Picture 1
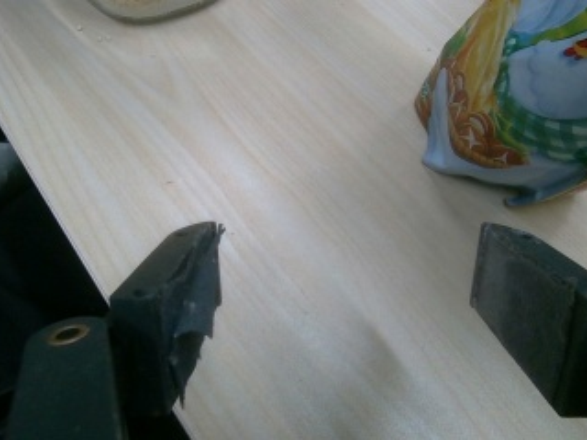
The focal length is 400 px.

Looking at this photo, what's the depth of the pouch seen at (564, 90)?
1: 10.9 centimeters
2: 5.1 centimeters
1

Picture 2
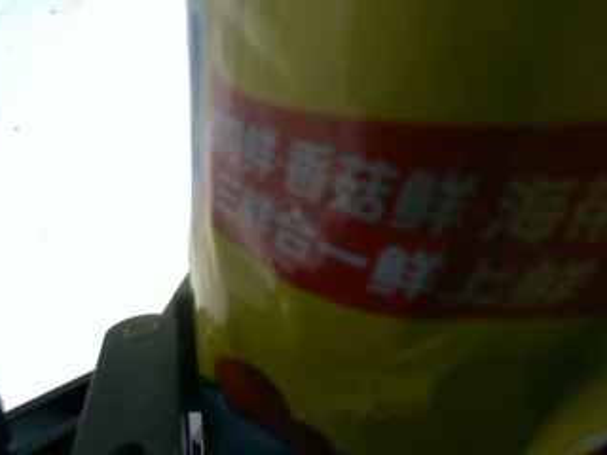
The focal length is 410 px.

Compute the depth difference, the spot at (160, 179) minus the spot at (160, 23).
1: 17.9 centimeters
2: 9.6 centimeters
2

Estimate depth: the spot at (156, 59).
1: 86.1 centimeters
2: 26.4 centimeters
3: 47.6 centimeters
2

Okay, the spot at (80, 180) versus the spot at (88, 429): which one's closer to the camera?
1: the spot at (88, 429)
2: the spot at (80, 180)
1

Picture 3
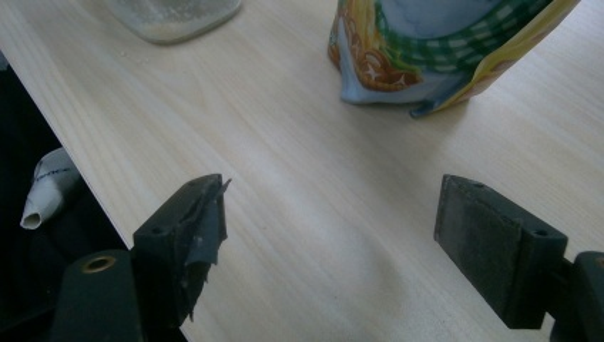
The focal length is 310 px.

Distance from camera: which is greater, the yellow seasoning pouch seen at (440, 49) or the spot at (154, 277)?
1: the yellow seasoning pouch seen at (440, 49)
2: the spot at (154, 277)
1

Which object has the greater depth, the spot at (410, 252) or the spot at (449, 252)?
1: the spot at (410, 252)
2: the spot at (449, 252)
1

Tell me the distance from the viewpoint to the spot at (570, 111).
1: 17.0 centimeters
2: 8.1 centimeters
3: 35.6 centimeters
1

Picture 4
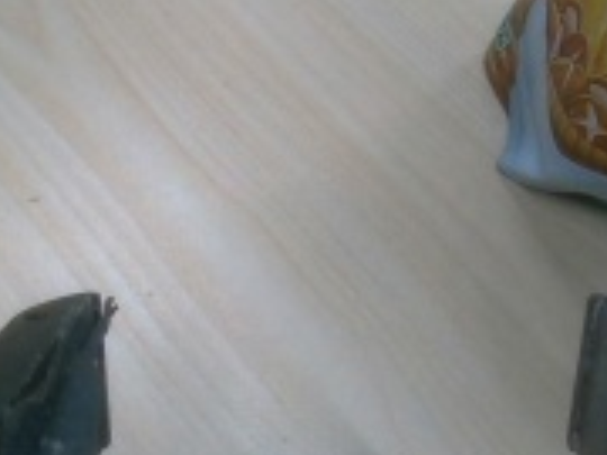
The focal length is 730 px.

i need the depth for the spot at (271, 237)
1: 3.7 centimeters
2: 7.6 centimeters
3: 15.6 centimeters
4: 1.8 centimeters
3

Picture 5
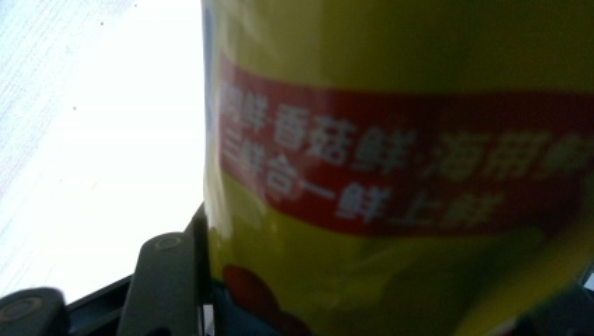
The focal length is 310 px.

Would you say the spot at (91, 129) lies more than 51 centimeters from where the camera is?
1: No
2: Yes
1

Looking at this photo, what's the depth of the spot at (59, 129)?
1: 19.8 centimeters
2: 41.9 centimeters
1

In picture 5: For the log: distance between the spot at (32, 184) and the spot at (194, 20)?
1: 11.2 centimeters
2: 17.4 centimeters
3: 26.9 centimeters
2

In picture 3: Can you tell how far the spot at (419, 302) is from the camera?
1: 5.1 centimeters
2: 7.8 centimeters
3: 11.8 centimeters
3

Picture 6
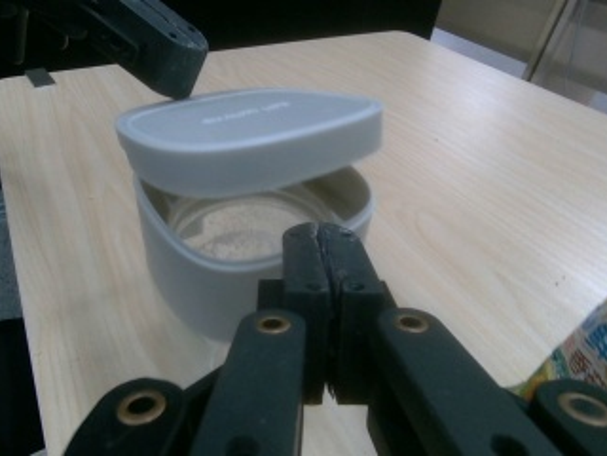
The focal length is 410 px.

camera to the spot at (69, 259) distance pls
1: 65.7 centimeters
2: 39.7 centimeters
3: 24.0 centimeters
3

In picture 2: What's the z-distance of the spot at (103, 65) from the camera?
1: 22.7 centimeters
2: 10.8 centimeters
1

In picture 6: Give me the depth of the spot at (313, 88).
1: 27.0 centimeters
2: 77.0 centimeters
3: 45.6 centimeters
3

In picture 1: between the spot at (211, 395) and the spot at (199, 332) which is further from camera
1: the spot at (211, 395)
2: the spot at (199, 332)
1

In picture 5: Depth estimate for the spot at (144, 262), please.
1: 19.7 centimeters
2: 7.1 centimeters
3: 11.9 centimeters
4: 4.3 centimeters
2

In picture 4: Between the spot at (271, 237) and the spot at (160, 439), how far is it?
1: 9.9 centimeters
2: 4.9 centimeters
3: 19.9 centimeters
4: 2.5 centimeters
2

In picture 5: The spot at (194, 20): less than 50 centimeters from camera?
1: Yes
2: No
1

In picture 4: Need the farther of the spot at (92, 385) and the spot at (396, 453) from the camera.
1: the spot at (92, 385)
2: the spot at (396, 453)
2

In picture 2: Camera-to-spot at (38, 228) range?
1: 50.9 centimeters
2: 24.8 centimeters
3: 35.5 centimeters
2

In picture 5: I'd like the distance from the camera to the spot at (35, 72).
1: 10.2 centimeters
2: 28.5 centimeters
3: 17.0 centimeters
3

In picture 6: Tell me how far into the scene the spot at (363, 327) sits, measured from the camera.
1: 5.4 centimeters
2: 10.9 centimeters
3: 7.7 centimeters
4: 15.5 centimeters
3

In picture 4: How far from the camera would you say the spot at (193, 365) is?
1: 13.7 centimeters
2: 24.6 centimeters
1

